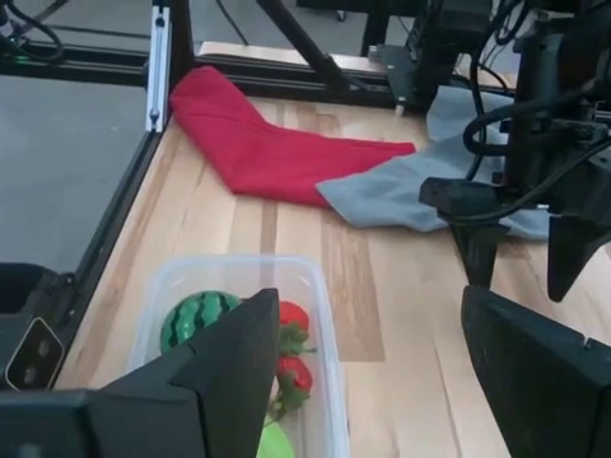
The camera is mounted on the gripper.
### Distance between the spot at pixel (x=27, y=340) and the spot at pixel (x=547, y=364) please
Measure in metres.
0.281 m

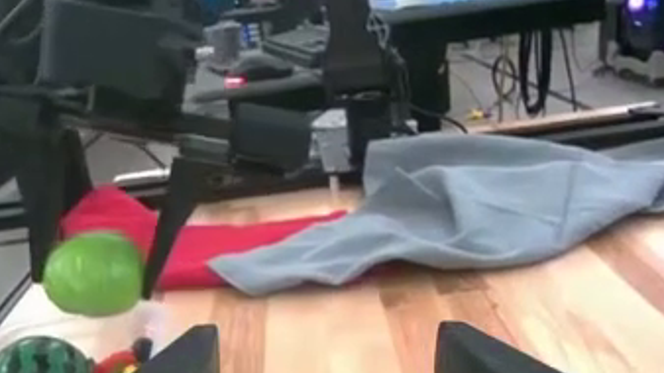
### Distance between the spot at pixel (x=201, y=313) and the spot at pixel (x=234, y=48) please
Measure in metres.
1.067 m

